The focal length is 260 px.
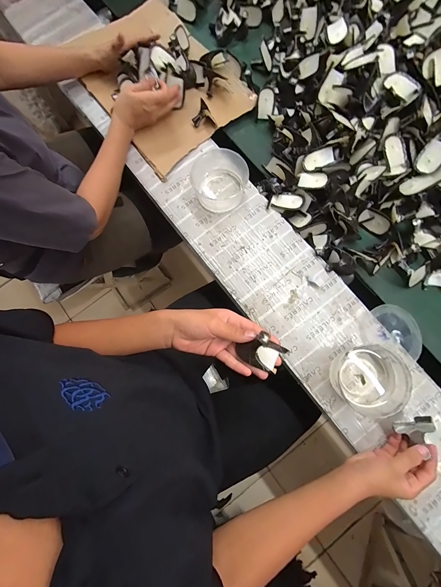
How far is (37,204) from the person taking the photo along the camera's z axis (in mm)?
428

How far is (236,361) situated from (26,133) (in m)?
0.570

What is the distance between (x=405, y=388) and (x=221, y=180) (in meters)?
0.538

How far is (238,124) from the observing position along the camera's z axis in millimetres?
630

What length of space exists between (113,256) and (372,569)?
5.521 ft

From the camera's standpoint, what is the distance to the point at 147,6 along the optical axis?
70.5cm

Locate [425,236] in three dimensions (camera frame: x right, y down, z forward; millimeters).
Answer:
(417, -116, 519)

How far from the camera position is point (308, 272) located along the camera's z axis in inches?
20.96

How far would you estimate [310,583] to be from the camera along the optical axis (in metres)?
1.061

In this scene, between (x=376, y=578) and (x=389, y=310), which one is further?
(x=376, y=578)

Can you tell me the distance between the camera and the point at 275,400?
555 mm

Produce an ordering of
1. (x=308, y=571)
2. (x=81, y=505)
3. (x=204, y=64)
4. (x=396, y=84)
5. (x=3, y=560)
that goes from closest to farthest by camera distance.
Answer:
(x=3, y=560) → (x=81, y=505) → (x=396, y=84) → (x=204, y=64) → (x=308, y=571)

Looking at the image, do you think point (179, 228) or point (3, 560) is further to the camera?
point (179, 228)

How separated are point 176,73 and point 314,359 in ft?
2.278

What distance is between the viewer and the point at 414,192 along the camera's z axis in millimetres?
527

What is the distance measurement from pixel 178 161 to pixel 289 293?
0.398 meters

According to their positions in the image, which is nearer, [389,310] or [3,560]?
[3,560]

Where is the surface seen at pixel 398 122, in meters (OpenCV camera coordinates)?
(0.344, -0.331, 0.492)

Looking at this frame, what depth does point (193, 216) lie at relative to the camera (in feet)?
1.860

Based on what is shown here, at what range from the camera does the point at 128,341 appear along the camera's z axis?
1.264 ft

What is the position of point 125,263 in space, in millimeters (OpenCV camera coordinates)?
(-282, -90, 756)

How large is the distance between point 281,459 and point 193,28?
1.723m

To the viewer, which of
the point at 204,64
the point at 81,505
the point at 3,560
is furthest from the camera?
the point at 204,64
